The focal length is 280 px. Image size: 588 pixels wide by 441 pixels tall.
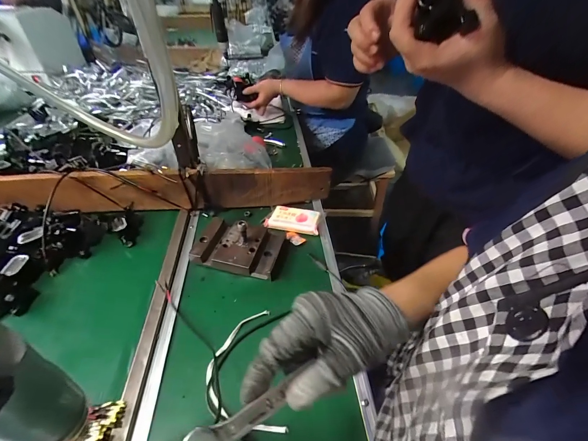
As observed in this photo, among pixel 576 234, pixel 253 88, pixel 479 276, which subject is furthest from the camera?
pixel 253 88

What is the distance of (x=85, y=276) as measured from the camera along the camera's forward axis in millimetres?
500

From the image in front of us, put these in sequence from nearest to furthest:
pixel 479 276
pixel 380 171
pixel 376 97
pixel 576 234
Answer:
1. pixel 576 234
2. pixel 479 276
3. pixel 380 171
4. pixel 376 97

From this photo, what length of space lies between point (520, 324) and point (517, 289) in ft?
0.08

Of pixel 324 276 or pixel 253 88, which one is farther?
pixel 253 88

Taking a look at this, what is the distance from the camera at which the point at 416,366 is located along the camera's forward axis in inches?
9.15

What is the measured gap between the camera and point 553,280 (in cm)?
17.5

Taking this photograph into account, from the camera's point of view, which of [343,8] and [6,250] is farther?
[343,8]

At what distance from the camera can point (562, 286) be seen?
170 millimetres

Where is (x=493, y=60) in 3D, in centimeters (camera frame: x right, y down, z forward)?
(17.3, -13.9, 24.7)

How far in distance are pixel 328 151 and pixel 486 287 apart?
32.77 inches

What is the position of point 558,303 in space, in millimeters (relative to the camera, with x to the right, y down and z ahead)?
(154, 48, 166)

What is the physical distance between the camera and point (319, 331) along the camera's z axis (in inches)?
8.28

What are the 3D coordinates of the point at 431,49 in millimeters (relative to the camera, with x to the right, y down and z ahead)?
(119, -149, 248)

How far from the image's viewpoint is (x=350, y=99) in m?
0.85

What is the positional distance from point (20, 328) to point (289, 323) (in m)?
0.44

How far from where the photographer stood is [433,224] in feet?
1.89

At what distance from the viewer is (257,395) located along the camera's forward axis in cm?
20.2

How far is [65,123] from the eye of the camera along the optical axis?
0.83 m

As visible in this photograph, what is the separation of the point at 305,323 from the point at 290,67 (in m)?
0.94

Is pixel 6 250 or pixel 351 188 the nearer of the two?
pixel 6 250

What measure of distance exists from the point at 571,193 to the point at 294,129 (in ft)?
2.59

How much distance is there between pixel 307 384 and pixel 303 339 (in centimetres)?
2.9
